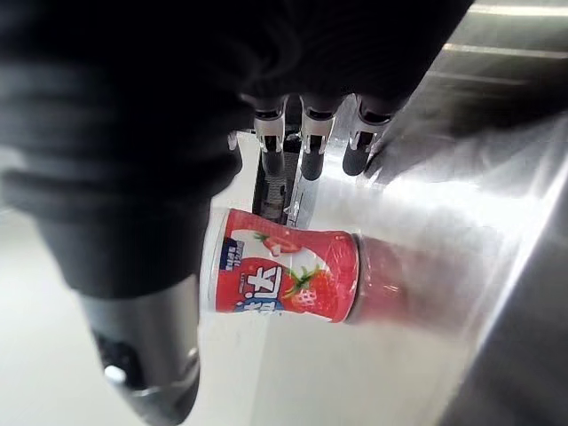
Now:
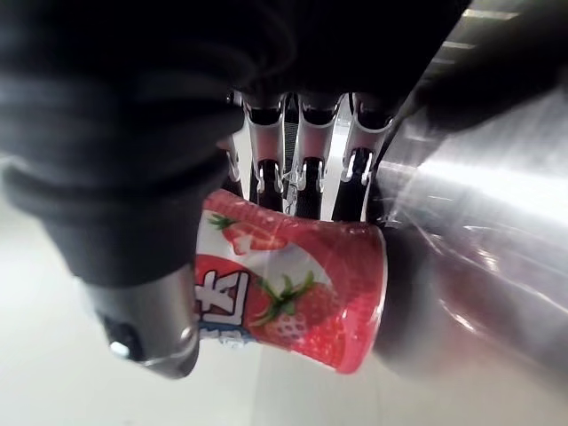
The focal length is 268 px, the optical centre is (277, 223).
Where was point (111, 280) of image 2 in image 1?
on the gripper
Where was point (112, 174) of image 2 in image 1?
on the gripper
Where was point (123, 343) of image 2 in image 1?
on the gripper
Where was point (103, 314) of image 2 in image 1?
on the gripper
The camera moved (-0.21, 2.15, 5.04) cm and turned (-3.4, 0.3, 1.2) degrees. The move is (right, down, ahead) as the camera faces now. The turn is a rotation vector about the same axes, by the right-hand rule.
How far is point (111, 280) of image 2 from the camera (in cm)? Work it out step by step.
In image 1: it moves with the camera, so can't triangulate
Depth by eye ≈ 5.9 cm
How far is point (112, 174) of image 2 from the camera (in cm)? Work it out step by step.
In image 1: it moves with the camera, so can't triangulate
Depth by eye ≈ 4.8 cm
